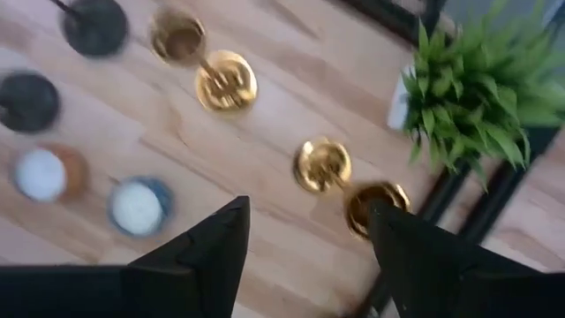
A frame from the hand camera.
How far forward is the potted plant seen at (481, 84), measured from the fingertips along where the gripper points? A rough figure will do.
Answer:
92 mm
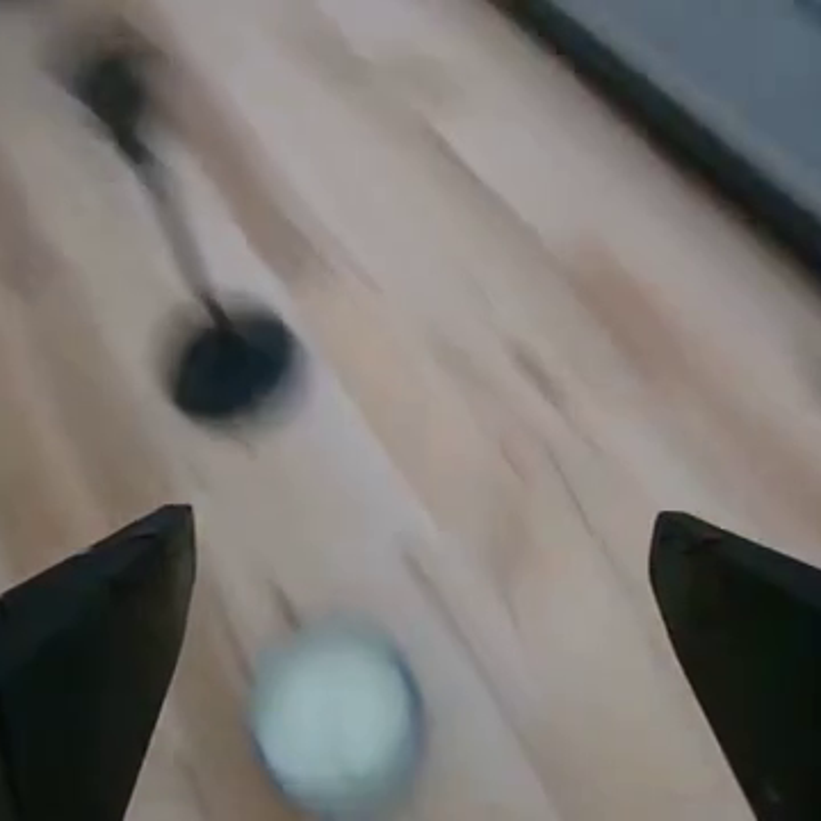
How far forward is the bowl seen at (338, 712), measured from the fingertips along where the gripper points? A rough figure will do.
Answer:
101 mm
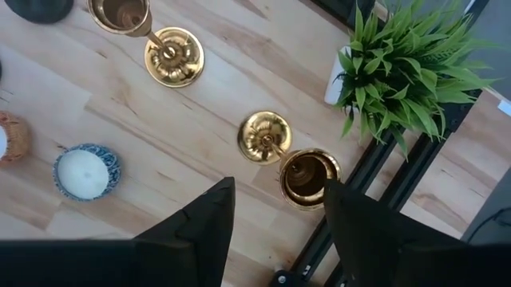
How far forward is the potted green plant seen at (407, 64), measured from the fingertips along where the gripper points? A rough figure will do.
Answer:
95 mm
